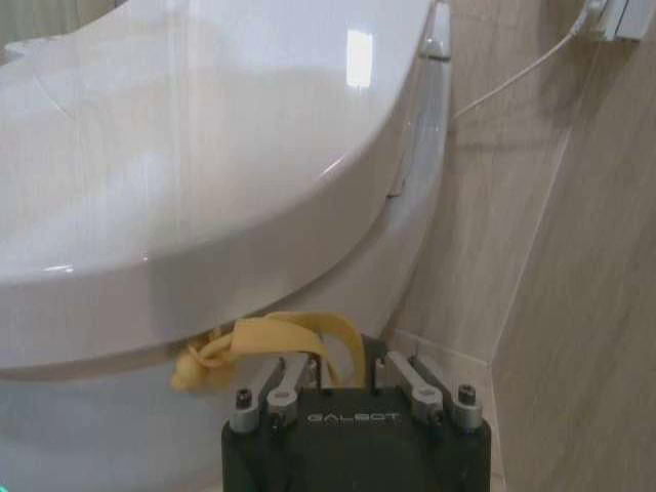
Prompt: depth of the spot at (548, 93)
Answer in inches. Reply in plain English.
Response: Somewhere near 24.0 in.

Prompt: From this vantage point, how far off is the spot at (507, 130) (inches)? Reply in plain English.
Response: About 25.4 in.

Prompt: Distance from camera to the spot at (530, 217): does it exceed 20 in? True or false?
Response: True

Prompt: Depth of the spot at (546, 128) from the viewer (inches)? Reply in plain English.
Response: Around 24.7 in.

